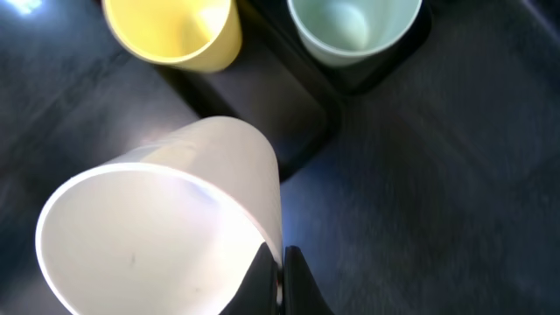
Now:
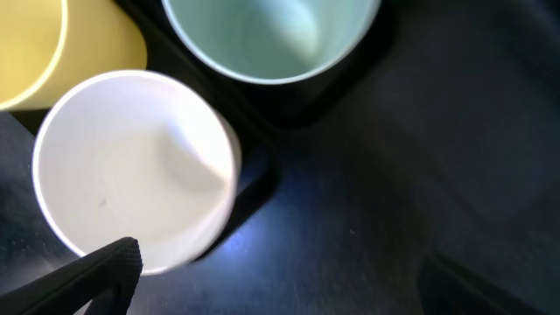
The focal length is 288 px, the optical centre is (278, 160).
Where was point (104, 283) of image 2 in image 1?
on the gripper
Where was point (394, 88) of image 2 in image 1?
[428, 74]
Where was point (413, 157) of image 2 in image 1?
[441, 130]
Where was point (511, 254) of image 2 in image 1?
[522, 215]
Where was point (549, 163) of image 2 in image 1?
[557, 140]
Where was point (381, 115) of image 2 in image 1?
[417, 94]
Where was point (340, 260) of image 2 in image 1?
[378, 211]
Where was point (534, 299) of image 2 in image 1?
[541, 256]
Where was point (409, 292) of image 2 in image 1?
[433, 242]
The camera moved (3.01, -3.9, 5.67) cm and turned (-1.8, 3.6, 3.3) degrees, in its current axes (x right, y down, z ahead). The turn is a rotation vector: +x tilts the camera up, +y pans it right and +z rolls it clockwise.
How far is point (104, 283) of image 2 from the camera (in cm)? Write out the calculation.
In image 1: it moves with the camera, so can't triangulate
Depth ~ 7.7 cm
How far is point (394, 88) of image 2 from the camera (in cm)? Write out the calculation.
In image 1: (428, 74)
Lens distortion: small
Without the rotation = (428, 74) rotated by (1.8, -3.6, -3.3) degrees = (402, 59)
Shift in y = 59 - 88 = -29 px
Pixels from centre = 59 - 160 = -101 px
Depth = (focal length * move down - pixels from centre * move ahead) / shift = (288 * (-3.9) - (-101) * 5.67) / (-29) = (-1123.2 - (-572.67)) / (-29) = -550.53 / (-29) = 19.0 cm
